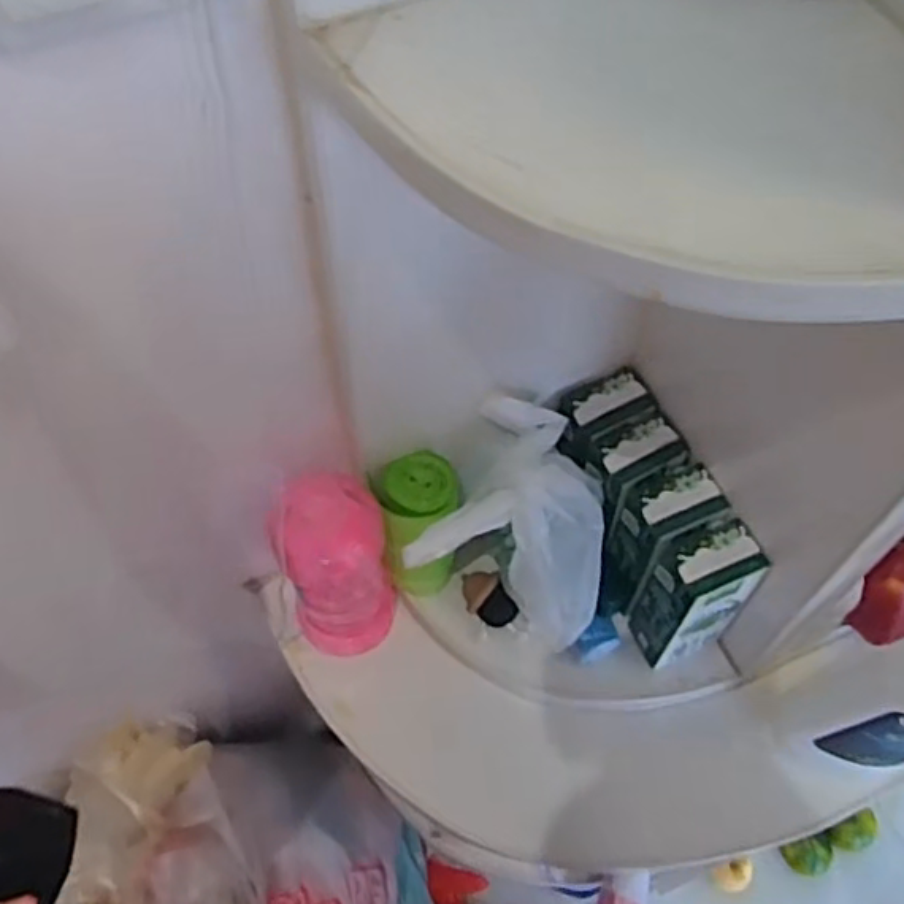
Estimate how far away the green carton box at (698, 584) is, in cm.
62.6
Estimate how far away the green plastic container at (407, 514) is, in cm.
65.5
